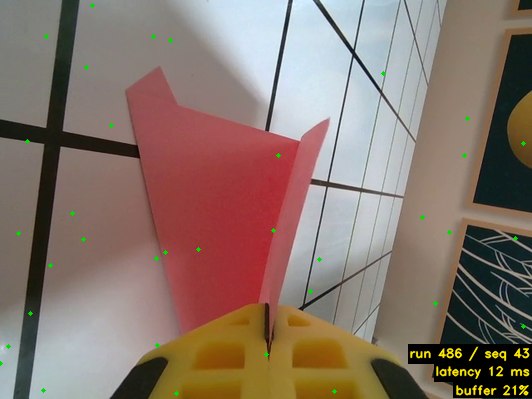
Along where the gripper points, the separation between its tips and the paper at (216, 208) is 4.2 cm.
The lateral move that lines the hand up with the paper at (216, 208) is 2.0 cm left.
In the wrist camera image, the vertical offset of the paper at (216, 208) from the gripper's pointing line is 1.4 cm up.
